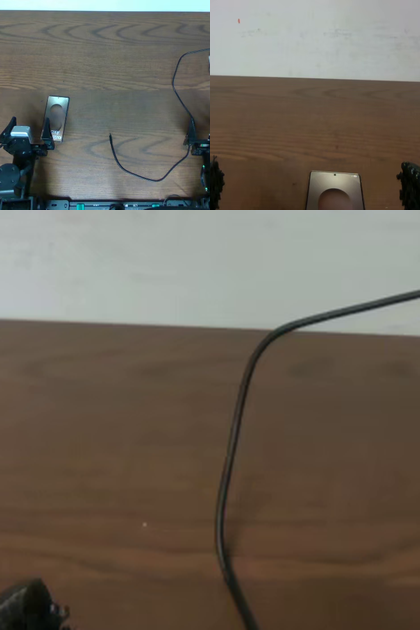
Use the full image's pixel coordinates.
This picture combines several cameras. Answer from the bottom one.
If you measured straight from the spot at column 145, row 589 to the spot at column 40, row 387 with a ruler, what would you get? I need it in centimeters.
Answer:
26.3 centimeters
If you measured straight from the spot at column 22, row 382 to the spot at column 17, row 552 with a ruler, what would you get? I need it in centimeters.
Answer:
22.2 centimeters
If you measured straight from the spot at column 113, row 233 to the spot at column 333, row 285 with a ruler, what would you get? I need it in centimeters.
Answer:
21.9 centimeters
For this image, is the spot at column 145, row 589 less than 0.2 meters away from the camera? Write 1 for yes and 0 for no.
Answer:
0
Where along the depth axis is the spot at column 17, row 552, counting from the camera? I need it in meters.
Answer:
0.352 meters
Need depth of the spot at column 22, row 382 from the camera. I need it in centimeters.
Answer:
54.0 centimeters
